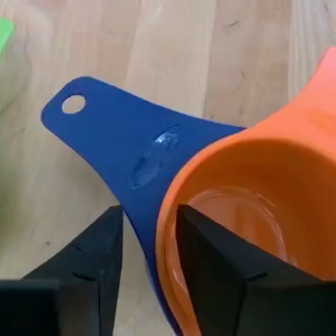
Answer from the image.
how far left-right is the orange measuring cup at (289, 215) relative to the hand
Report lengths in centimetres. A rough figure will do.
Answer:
Right by 6 cm
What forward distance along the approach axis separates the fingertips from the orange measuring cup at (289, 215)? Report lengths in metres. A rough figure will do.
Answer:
0.02 m
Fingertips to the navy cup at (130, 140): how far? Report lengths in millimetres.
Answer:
31 mm
